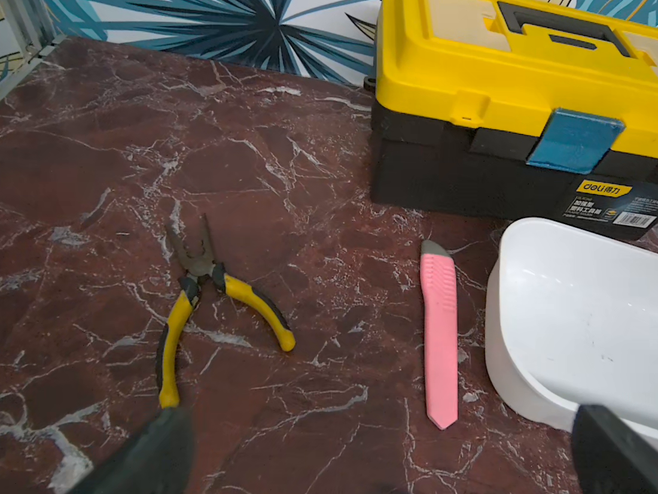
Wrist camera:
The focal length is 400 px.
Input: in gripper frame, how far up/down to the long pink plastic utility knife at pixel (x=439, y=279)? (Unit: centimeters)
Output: Down 15.0 centimeters.
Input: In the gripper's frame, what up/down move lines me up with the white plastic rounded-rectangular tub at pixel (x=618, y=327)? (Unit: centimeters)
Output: Down 19.8 centimeters.
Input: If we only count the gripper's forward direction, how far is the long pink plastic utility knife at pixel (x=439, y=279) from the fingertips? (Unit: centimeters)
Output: 24.2 centimeters.
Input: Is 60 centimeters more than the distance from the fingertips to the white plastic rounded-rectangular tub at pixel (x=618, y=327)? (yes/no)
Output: Yes.
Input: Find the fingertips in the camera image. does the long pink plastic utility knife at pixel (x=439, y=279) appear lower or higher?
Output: Higher.
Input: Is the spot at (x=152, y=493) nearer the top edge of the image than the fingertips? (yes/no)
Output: No.
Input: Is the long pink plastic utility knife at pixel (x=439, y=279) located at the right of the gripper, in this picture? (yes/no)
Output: Yes.
